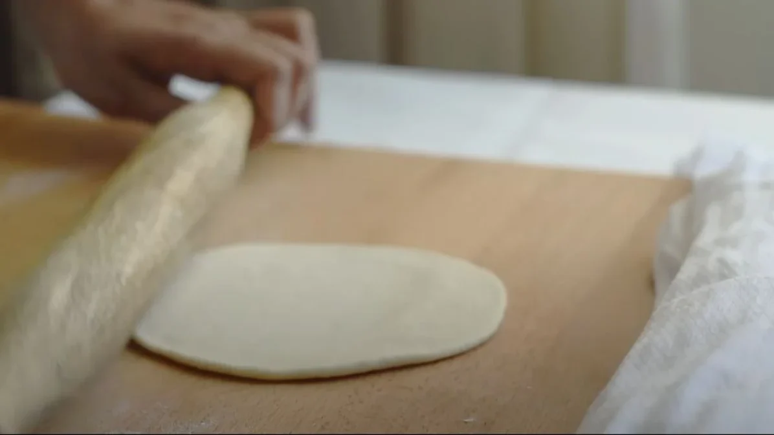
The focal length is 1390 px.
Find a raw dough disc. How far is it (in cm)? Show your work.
Position in the image: (320, 309)
Opposite edges: (141, 321), (503, 303)
Apparent span = sqrt((503 - 141)^2 + (321 - 303)^2) = 362 px
Real span: about 17.0 cm
Depth = focal length * real span / apparent span = 1390 * 17.0 / 362 = 65.3 cm
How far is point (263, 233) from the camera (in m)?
0.73
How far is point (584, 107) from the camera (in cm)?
91.3
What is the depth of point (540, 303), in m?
0.66
